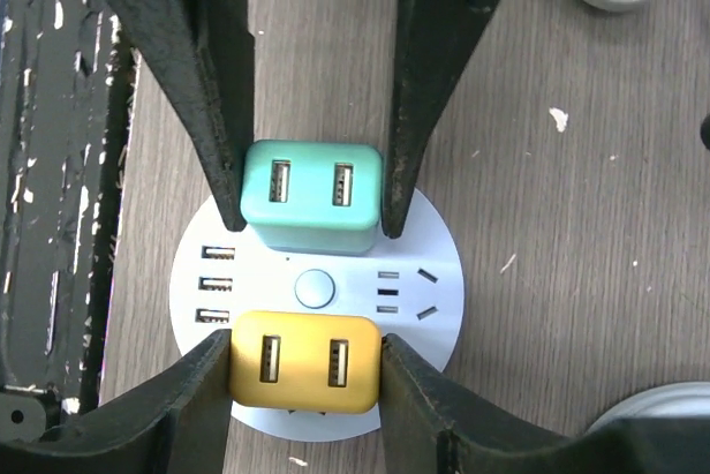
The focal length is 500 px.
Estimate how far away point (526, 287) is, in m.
0.208
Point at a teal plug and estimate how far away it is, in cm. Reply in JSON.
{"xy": [311, 196], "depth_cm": 13.9}
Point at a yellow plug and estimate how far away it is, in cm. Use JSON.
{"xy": [303, 361], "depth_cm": 12.9}
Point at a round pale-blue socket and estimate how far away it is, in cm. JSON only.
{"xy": [433, 255], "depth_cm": 18.2}
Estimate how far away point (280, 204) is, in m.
0.140
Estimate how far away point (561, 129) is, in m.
0.208
